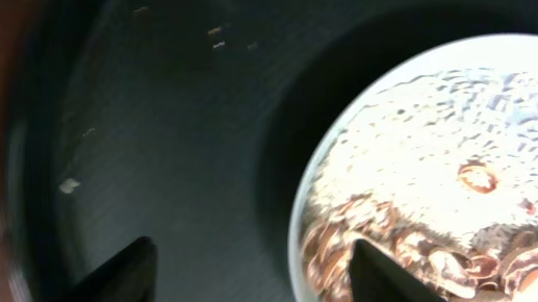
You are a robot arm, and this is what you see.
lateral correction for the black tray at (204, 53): left
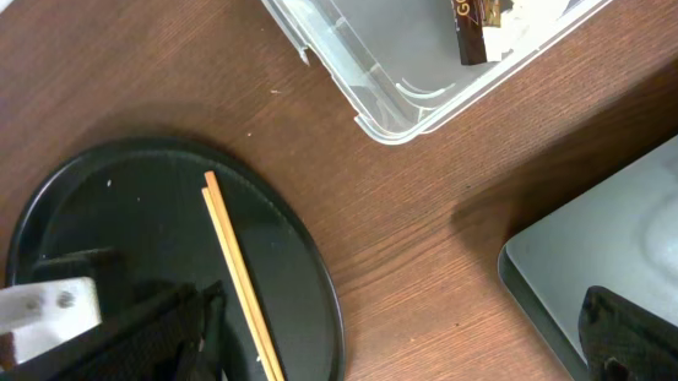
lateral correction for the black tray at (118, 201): left
